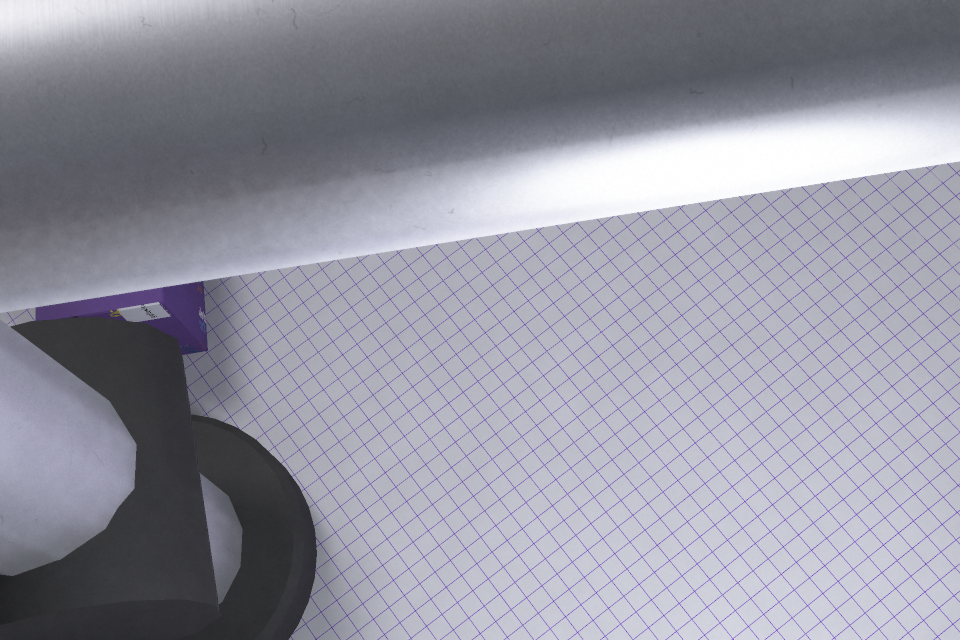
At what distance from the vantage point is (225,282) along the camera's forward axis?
0.760 m

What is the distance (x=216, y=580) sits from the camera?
2.125 ft

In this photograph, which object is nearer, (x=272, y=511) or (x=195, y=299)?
(x=272, y=511)

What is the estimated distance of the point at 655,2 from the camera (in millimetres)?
276

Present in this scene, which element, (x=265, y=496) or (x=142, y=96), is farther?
(x=265, y=496)

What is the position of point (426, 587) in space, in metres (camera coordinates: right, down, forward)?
(-0.026, 0.130, 0.691)

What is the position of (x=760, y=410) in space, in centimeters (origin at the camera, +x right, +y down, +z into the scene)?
(13.8, 4.5, 70.1)

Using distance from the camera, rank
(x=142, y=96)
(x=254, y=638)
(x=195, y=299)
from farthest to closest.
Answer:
(x=195, y=299), (x=254, y=638), (x=142, y=96)

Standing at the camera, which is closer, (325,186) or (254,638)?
(325,186)

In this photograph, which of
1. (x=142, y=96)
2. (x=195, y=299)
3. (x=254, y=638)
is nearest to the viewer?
(x=142, y=96)

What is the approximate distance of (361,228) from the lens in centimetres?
29.4

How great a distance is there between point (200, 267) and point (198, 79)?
1.77 inches

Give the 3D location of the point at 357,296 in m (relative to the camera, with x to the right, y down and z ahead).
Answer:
(-0.064, -0.012, 0.748)

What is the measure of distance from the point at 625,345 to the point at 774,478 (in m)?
0.099

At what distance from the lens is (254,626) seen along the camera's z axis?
2.163 ft

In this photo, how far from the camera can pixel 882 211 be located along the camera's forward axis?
0.729 m

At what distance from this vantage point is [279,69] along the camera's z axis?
0.272 meters

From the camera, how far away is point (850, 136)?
296 millimetres

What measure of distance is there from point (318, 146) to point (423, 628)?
446 millimetres

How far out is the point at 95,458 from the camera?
0.501 metres

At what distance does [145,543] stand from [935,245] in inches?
16.56

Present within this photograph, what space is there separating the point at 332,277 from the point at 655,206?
0.454 m

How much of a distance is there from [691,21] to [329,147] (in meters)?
0.075
